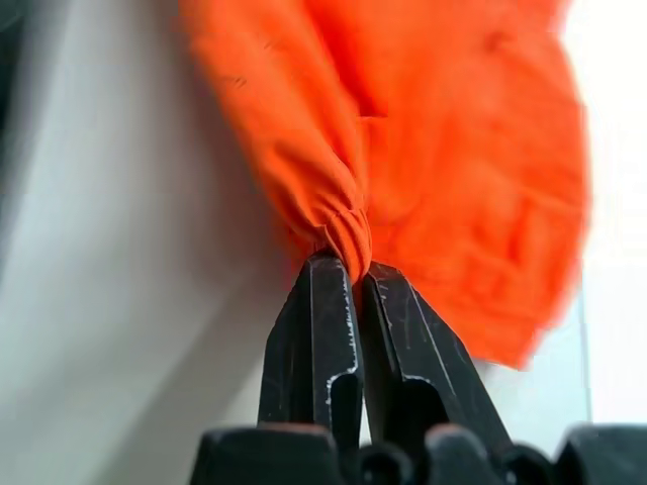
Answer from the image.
Tell me the distance between the camera and the point at column 298, row 88. Answer in a sentence.

From the lens, the point at column 298, row 88 is about 94 mm away.

How far into the scene is the point at column 392, row 212, counting from the camera? Answer in a sentence.

The range from the camera to the point at column 392, row 212 is 122 mm.

What is the true 3D distance from the point at column 545, row 236 to the point at column 393, row 209? Answer in a sentence.

The distance of the point at column 545, row 236 from the point at column 393, row 209 is about 107 mm.

Is the point at column 538, row 250 farther from the camera than the point at column 393, row 209, or is it the other way around? Answer in a sentence.

Between the point at column 538, row 250 and the point at column 393, row 209, the greater distance from the camera belongs to the point at column 538, row 250.

How far off is the point at column 545, row 236 from whoever took this picture? Answer in a sentence.

The range from the camera to the point at column 545, row 236 is 188 mm.

How far is the point at column 602, row 429 from where the picture was taken? Answer in a sentence.

Measured from the camera, the point at column 602, row 429 is 48 mm away.

Roughly how far is the point at column 538, row 250 from the point at column 602, row 429 in the actual scene? Answer in a sentence.

In the real scene, the point at column 538, row 250 and the point at column 602, row 429 are separated by 154 mm, point to point.

What distance separates the point at column 355, row 148 from the camera? Answer in a sentence.

From where the picture was taken, the point at column 355, row 148 is about 97 mm away.

